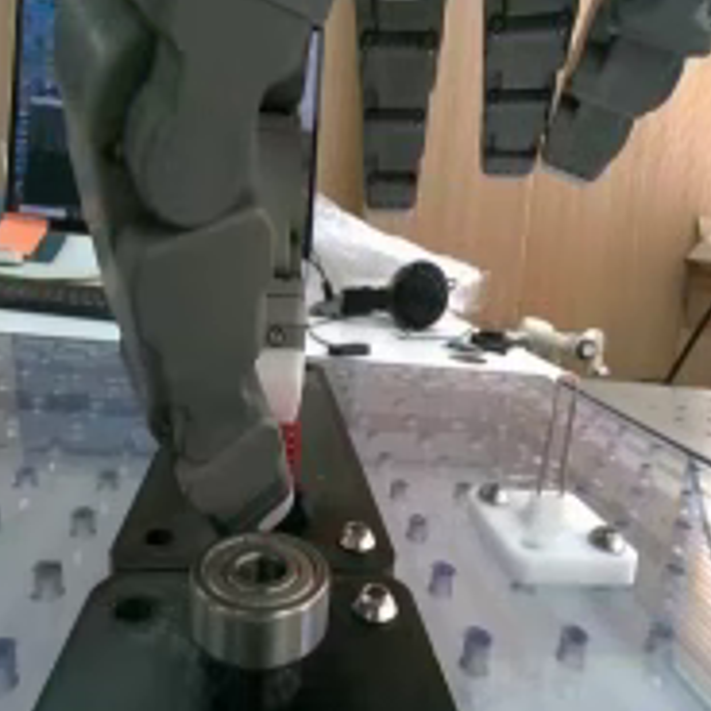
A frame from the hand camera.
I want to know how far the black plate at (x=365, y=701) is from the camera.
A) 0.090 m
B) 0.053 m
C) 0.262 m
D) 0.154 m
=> A) 0.090 m
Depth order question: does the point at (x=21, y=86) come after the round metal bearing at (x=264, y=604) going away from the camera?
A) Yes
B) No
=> A) Yes
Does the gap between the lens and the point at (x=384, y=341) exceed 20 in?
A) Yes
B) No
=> A) Yes
